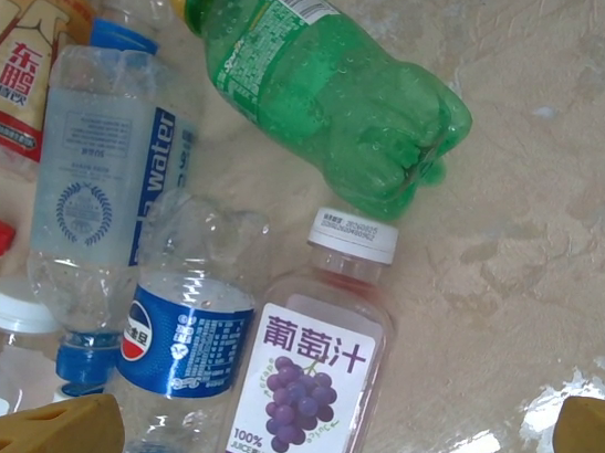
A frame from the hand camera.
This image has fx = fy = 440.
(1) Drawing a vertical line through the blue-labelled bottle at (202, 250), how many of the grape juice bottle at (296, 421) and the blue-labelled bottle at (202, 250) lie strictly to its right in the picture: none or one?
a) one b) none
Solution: a) one
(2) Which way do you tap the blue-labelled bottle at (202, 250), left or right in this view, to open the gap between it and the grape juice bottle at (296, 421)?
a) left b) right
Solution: a) left
